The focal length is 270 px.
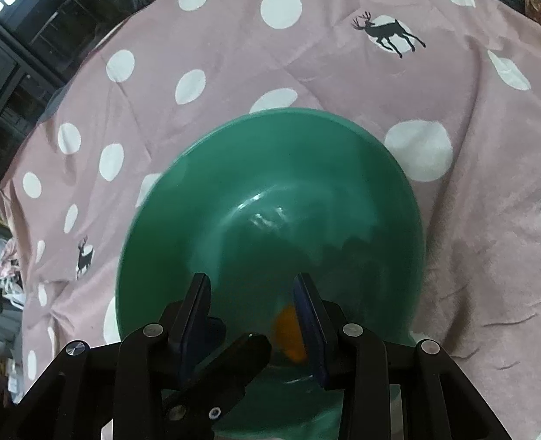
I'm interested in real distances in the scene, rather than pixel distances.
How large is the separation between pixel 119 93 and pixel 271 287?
459mm

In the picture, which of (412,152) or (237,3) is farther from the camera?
(237,3)

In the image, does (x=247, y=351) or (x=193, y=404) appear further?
(x=247, y=351)

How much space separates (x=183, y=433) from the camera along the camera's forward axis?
6.2 cm

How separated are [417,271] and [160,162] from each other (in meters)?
0.353

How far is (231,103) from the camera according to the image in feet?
1.136

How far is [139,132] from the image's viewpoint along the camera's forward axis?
1.332ft

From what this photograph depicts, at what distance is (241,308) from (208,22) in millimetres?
442

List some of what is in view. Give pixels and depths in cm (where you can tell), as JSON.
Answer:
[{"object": "small orange fruit", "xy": [288, 330]}, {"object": "green bowl", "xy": [253, 182], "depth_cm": 21.1}]

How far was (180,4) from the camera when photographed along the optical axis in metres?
0.353

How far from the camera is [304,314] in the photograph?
0.322ft

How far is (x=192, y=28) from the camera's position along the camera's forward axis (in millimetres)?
366

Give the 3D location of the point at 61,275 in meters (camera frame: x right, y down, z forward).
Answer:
(-0.413, 0.115, 0.404)

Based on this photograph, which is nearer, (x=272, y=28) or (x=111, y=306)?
(x=111, y=306)

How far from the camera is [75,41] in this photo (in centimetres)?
73.2

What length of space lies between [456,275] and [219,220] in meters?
0.189

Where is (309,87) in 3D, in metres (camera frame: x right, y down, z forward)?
(0.049, -0.159, 0.292)

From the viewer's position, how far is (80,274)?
37.0cm
